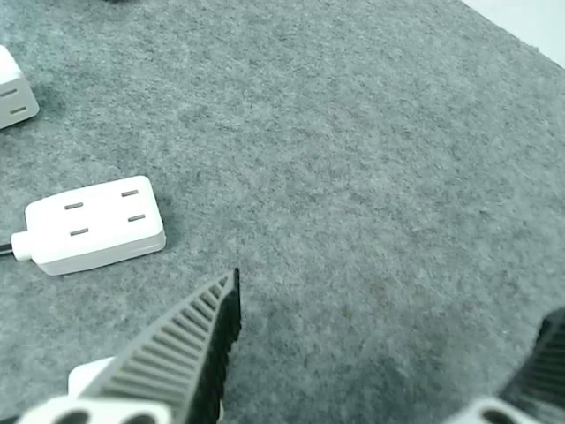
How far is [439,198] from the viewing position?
0.806 feet

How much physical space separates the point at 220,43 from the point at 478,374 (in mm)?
240

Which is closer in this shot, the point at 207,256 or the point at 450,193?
the point at 207,256

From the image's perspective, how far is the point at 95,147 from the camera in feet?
0.650

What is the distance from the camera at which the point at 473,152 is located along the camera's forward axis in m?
0.276

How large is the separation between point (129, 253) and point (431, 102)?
0.232 meters

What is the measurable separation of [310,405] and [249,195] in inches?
4.04

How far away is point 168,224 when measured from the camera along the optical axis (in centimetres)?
18.9

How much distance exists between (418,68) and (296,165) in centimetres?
15.0

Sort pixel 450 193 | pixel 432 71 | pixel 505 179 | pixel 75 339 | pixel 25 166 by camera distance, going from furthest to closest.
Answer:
pixel 432 71 → pixel 505 179 → pixel 450 193 → pixel 25 166 → pixel 75 339

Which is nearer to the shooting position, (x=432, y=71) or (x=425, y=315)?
(x=425, y=315)

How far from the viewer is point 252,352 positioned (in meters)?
0.172

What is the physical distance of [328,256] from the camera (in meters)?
0.204

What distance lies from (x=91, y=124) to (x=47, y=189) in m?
0.042

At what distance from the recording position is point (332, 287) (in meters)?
0.197

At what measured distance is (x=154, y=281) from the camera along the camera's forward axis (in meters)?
0.175

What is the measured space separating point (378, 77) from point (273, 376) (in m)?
0.215

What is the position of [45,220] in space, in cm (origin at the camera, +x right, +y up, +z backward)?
(-9.2, -0.3, -15.6)

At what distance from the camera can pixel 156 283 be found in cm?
17.5

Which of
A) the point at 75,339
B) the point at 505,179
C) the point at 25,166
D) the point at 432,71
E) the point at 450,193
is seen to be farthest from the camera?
the point at 432,71

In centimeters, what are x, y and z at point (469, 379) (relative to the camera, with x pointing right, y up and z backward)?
(9.1, -8.0, -19.3)

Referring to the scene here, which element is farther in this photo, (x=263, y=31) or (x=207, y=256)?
(x=263, y=31)

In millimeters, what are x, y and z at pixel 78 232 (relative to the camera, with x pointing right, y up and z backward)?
(-80, -8, -158)
